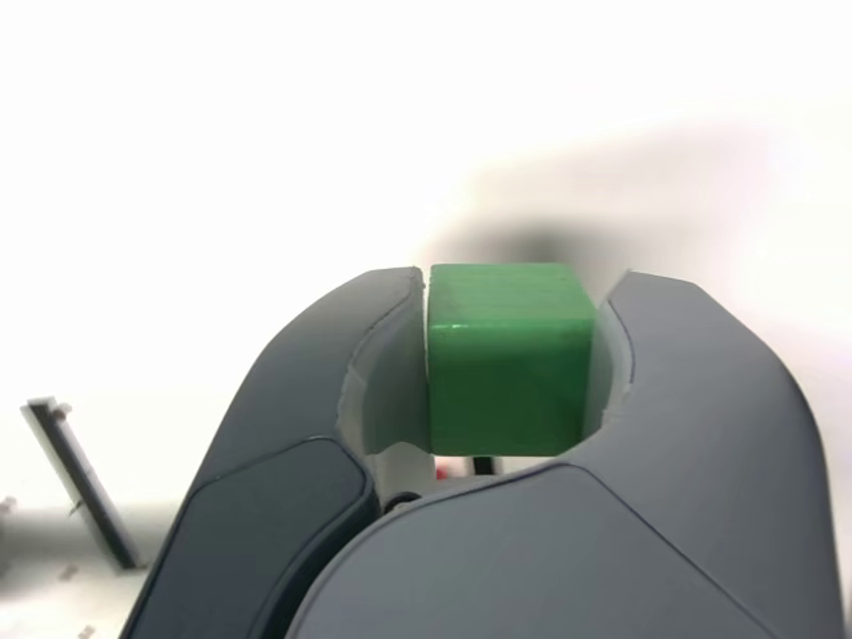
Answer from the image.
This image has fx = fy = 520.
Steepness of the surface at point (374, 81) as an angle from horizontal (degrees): 0
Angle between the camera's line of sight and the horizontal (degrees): 66
